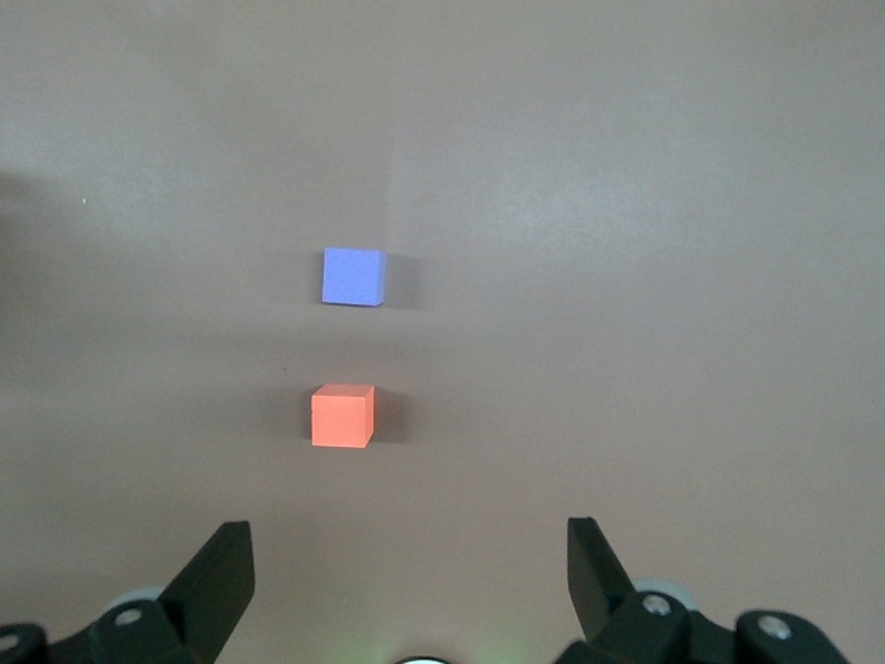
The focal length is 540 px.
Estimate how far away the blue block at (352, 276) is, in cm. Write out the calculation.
Physical size ≈ 6.7 cm
Edges: (324, 275), (385, 278)
Size in pixels = √((385 - 324)² + (278 - 275)²) = 61 px
Distance from the camera = focal length × physical size / size in pixels = 540 × 6.7 / 61 = 59.3 cm
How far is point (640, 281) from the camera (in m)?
0.64
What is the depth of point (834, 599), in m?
0.68
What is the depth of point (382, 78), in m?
0.61
